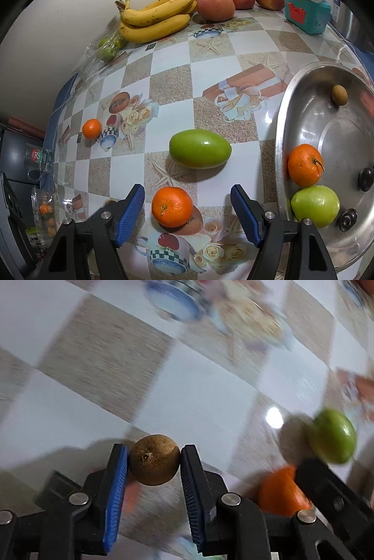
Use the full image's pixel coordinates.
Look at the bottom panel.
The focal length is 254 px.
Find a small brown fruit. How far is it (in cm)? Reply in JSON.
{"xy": [154, 459], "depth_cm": 11.1}
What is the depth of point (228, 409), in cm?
15.7
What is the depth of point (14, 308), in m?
0.143
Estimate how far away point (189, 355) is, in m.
0.160
